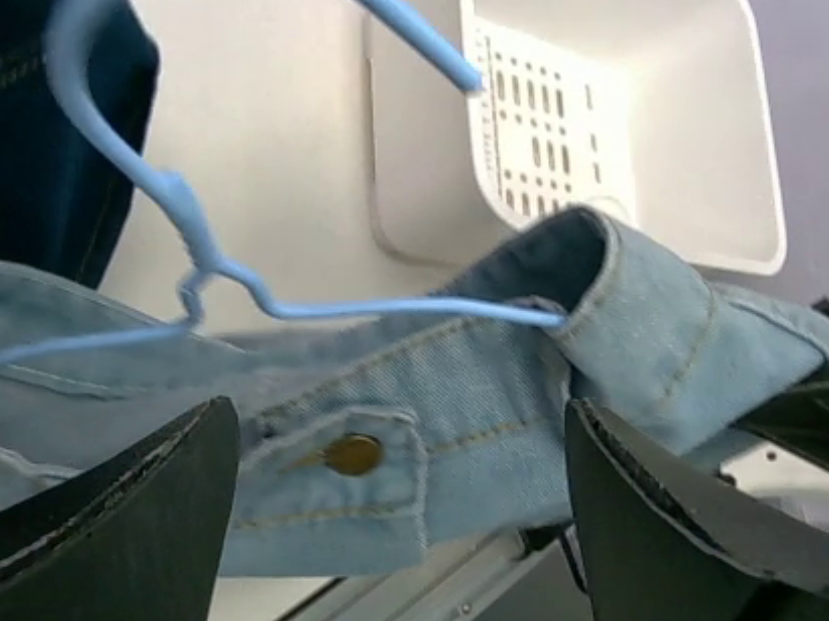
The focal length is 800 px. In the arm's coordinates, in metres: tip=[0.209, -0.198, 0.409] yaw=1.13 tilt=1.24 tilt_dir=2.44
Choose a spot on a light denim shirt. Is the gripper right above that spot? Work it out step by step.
Light denim shirt: at (454, 398)
Where the gripper would land: (23, 496)
Gap right in the image ≈ 0.063 m
Gap up in the image ≈ 0.020 m
Image right, in the arm's axes = (cos(yaw), sin(yaw)) = (cos(1.13), sin(1.13)) = (0.427, 0.904)
Image up, in the arm's axes = (-sin(yaw), cos(yaw)) = (-0.904, 0.427)
Move = gap right × image right + gap up × image up = 0.063 × (0.427, 0.904) + 0.020 × (-0.904, 0.427) = (0.009, 0.065) m
New position = tip + move = (0.209, -0.198) + (0.009, 0.065) = (0.218, -0.133) m
Length of the move = √(0.009² + 0.065²) = 0.066 m
Lined up (within 0.02 m)? 0.066 ≥ 0.02, so no
